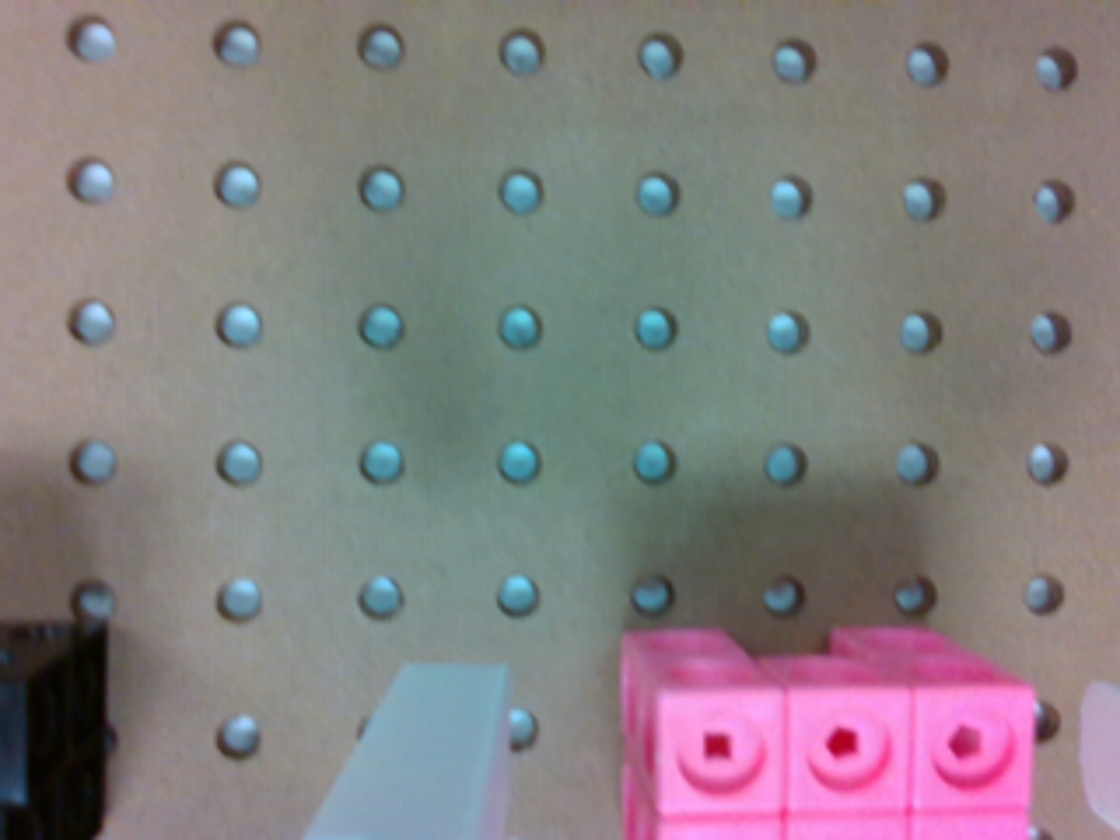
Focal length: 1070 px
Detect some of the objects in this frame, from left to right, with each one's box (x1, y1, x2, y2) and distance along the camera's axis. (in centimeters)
- pink toy block: [623, 634, 784, 819]; 16.5 cm
- pink toy block: [760, 654, 914, 836]; 16.5 cm
- pink toy block: [830, 626, 973, 662]; 19.6 cm
- pink toy block: [906, 654, 1036, 812]; 16.7 cm

